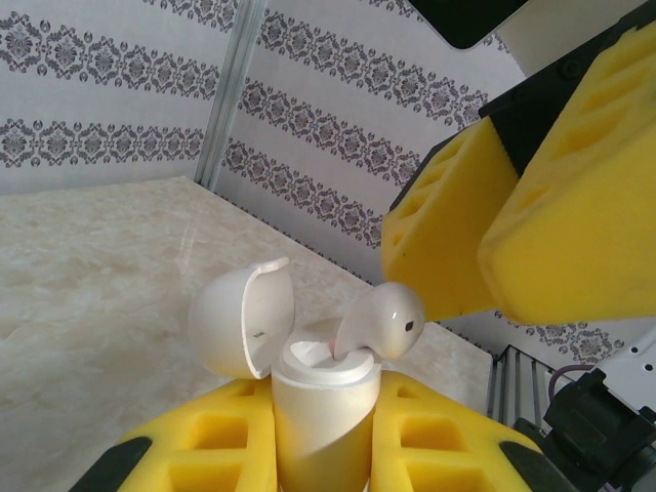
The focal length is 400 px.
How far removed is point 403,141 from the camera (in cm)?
73.6

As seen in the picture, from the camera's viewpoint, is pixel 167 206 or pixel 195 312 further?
pixel 167 206

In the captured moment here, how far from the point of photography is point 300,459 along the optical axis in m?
0.072

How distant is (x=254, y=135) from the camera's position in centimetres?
86.8

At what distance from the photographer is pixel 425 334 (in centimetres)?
65.7

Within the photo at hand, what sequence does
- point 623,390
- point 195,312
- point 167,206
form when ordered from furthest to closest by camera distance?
point 167,206, point 623,390, point 195,312

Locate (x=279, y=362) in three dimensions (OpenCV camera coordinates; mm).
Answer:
(-8, 21, 76)

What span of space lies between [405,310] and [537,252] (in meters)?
0.027

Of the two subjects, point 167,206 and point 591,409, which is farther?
point 167,206

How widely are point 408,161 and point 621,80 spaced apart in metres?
0.690

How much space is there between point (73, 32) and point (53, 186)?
9.12 inches

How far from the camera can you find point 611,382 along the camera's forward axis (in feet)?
1.234

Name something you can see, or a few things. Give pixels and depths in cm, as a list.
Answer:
- white charging case [320,411]: 6.9 cm

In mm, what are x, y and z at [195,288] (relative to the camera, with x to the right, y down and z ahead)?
(-168, 52, 539)

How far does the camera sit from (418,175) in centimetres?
12.7

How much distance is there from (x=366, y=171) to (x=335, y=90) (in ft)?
0.541

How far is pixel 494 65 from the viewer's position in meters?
0.646

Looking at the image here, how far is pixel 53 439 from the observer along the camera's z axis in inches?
12.01
